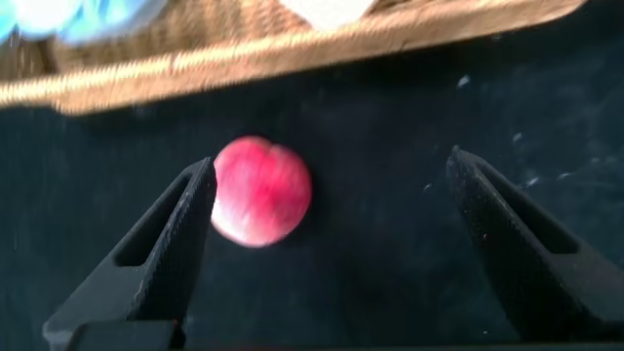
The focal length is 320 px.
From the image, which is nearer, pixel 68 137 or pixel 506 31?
pixel 506 31

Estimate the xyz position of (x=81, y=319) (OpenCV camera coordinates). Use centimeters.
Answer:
(-4.6, 3.0, 6.3)

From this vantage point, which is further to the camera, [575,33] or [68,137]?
[68,137]

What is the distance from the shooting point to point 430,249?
0.24 meters

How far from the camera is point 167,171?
244 millimetres

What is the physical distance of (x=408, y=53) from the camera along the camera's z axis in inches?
8.94

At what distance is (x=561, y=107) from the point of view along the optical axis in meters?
0.23

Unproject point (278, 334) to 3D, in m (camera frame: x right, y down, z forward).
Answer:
(-0.022, 0.131, 0.256)

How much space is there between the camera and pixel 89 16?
0.17 meters

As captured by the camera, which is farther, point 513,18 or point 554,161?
point 554,161

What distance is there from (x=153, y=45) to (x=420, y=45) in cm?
19.1

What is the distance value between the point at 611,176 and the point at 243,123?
0.28 metres

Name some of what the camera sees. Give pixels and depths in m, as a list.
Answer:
- peach (260,190): 0.177 m

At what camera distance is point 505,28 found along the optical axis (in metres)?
0.22

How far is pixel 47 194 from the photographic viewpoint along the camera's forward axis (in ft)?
0.82

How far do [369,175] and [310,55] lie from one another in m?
0.10

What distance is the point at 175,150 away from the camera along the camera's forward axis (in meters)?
0.24
